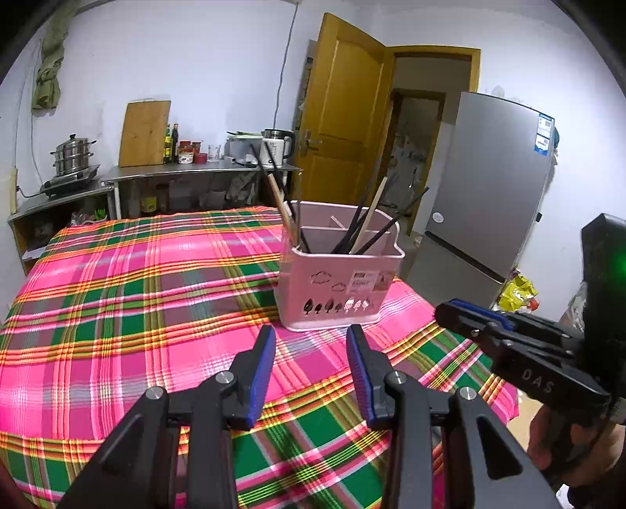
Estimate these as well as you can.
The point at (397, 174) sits 131.1 inches from the camera.
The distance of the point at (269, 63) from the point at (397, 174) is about 103.6 inches.
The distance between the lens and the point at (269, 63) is 50.1 inches.
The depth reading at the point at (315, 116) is 54.4 inches.
